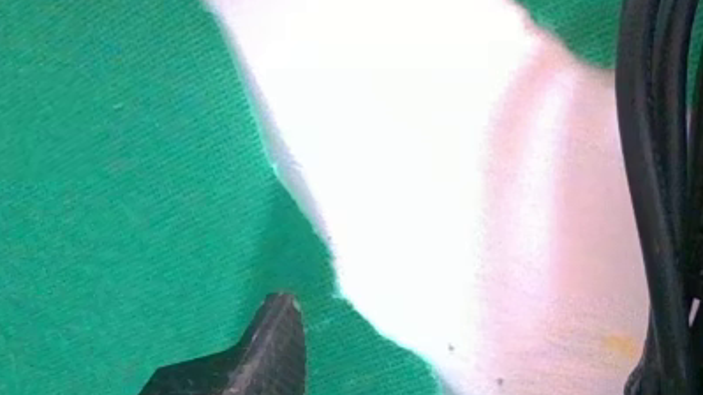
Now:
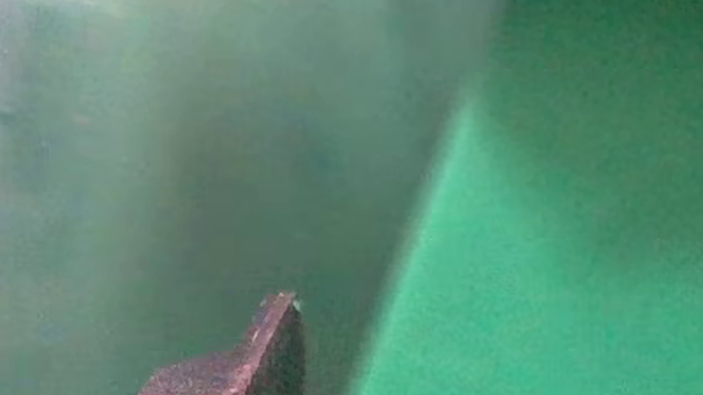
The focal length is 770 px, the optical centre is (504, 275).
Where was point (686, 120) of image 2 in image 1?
out of view
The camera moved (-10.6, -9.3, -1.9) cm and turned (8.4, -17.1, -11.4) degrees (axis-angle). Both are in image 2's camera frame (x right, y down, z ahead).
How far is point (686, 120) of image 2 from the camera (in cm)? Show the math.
Match in image 1: out of view, so can't triangulate
Depth by eye ≈ 24.0 cm
